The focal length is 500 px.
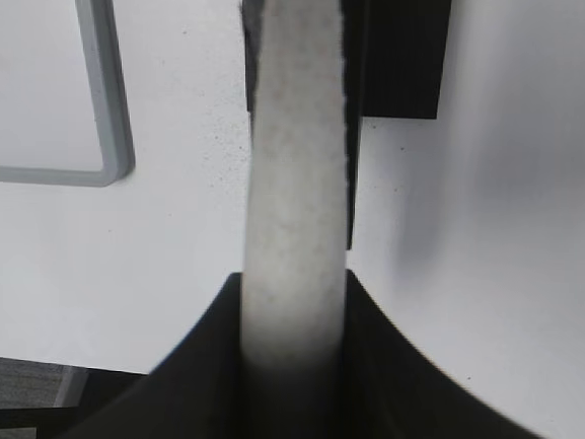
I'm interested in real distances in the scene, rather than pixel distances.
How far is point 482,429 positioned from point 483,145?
15.9 centimetres

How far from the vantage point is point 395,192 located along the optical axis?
216 mm

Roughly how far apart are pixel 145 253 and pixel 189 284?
0.027 m

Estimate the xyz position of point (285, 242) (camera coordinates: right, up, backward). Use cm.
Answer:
(-0.1, -0.4, -8.8)

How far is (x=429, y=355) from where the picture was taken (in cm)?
25.4

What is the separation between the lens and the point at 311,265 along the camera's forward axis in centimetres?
8.8

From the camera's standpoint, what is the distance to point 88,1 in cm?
19.3

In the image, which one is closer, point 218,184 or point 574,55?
point 574,55

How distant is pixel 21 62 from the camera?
0.682 ft

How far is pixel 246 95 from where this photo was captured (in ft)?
0.670

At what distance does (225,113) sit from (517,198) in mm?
128

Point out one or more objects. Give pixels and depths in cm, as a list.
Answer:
- grey-white handle (295, 186): 8.8 cm
- cutting board (108, 104): 21.1 cm
- stand (403, 45): 18.4 cm

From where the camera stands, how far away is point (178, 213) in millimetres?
237

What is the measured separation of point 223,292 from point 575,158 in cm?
16.2

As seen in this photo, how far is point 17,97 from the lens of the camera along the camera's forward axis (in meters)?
0.215

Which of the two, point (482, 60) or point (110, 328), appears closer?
point (482, 60)

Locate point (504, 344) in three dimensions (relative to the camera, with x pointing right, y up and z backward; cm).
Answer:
(10.3, -6.1, -24.4)

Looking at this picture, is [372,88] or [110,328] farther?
[110,328]
